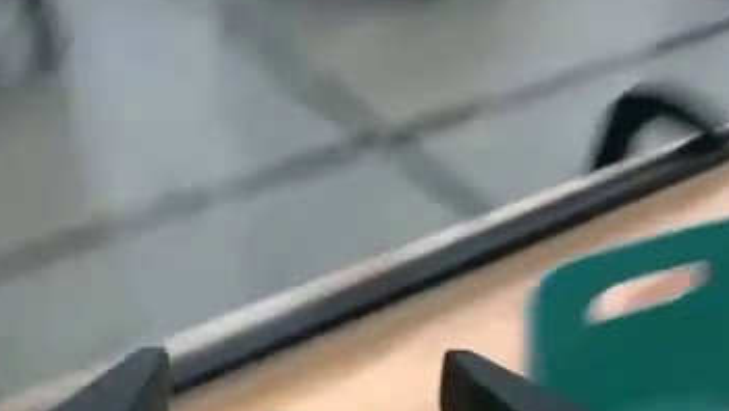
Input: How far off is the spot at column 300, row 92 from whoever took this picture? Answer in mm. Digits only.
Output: 2501
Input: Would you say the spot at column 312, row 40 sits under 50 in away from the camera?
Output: No
